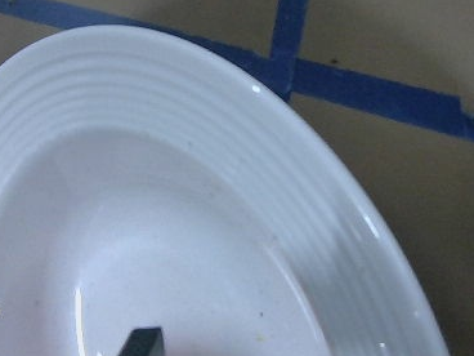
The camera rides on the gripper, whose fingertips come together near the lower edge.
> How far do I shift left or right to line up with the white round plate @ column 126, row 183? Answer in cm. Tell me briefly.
Around 6.6 cm left.
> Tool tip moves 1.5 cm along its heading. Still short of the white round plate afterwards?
Yes
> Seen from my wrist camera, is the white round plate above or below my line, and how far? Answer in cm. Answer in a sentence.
It's 3.6 cm up.
